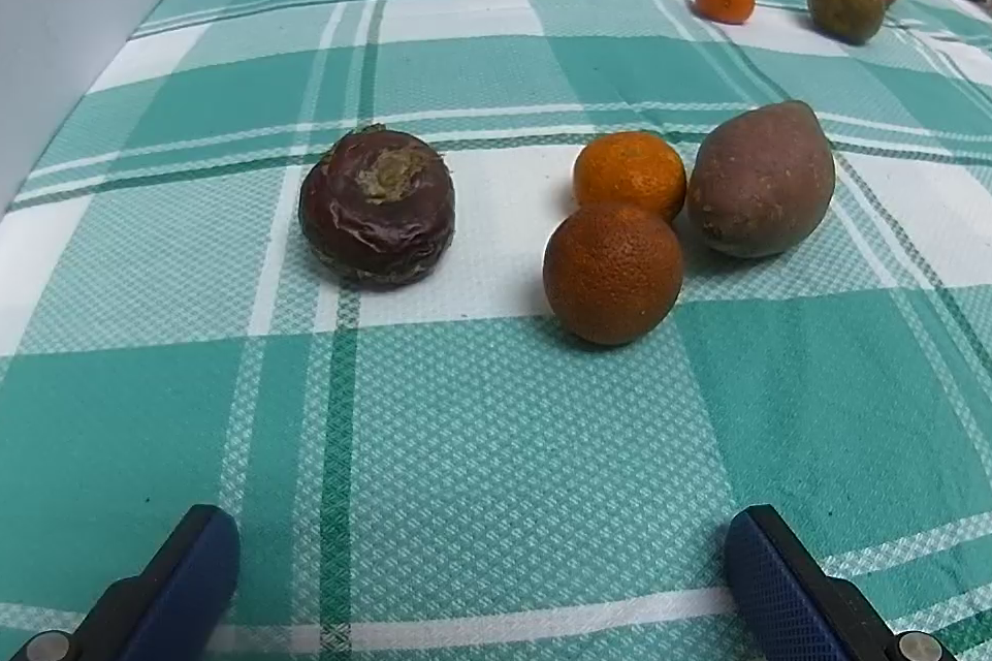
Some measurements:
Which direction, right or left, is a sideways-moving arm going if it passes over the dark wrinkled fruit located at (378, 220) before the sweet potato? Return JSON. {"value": "right"}
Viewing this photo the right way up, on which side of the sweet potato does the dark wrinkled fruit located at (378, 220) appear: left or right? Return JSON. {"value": "left"}
